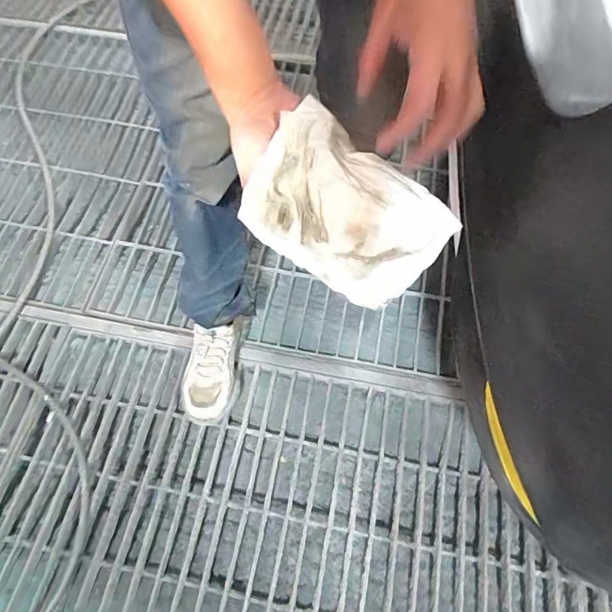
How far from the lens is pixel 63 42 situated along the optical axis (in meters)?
1.29

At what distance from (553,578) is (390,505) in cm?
29.6

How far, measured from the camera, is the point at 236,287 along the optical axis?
761 millimetres

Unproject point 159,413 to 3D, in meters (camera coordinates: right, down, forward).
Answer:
(-0.301, 0.220, 0.878)

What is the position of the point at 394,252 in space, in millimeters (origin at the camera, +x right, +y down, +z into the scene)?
(73, -44, 357)

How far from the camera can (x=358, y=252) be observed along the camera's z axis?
368mm

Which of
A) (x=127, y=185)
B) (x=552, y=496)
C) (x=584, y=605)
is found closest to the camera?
(x=552, y=496)

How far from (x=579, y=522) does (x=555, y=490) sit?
29 millimetres

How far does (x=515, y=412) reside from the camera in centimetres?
35.4

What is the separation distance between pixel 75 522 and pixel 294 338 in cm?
52.9

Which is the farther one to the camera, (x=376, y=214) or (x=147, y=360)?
(x=147, y=360)

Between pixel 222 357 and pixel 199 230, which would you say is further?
pixel 222 357

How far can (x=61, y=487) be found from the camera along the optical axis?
2.645 ft

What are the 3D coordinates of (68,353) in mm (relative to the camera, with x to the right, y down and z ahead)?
(-503, 100, 905)

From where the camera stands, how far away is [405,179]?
0.36 m

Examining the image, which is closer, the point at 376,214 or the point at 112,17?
the point at 376,214

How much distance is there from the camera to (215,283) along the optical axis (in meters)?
0.71

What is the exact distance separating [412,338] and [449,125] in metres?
0.66

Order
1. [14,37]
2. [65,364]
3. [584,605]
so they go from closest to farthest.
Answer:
[584,605]
[65,364]
[14,37]

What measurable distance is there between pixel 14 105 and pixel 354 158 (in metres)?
1.25

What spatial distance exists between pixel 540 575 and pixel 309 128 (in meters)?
0.85

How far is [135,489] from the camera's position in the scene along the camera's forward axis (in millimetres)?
821

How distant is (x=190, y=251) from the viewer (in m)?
0.69
